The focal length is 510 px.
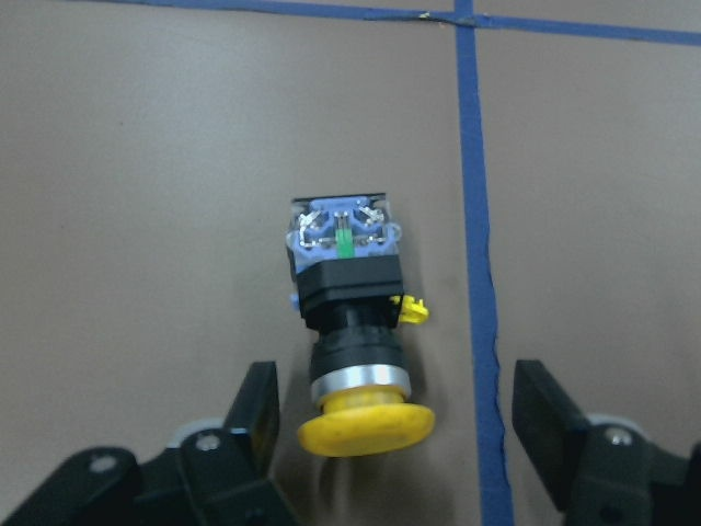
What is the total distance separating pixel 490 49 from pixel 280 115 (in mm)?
110

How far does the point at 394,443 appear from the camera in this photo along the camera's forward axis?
149mm

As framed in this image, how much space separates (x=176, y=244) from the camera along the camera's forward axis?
0.196 metres

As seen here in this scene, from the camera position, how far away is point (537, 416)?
0.445 ft

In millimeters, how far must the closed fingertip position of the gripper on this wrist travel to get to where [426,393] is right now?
21

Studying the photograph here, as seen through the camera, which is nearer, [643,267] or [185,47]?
[643,267]

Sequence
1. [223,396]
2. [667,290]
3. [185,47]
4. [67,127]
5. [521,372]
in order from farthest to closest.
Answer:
[185,47]
[67,127]
[667,290]
[223,396]
[521,372]

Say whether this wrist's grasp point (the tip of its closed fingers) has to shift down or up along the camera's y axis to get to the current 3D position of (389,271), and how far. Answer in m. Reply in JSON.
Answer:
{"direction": "up", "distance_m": 0.035}

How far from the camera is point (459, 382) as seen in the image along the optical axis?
17.7 cm

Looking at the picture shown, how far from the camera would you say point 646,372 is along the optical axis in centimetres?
18.2

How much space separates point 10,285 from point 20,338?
0.86 inches

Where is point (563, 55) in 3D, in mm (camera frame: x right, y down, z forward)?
(102, -102, 254)

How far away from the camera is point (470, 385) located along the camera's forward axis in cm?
17.7

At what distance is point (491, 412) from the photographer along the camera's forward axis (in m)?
0.173

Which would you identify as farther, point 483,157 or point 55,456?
point 483,157

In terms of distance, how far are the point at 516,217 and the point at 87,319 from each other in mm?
167

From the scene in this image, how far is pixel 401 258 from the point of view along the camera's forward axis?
0.198 metres

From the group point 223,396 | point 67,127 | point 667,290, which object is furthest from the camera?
point 67,127

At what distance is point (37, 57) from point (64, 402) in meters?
0.166

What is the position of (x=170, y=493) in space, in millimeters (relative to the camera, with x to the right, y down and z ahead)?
(-34, 42, 92)

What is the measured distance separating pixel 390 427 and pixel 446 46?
0.628 feet

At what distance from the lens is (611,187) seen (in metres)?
0.218

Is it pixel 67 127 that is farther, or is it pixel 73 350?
pixel 67 127

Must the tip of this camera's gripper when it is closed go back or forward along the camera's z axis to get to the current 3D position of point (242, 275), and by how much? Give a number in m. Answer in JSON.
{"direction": "forward", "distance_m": 0.032}

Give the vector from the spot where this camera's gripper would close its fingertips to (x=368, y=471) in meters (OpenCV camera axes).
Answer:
(-0.009, 0.028, 0.004)

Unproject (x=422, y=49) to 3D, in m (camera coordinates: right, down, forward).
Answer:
(0.031, -0.104, 0.251)

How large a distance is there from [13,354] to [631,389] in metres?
0.213
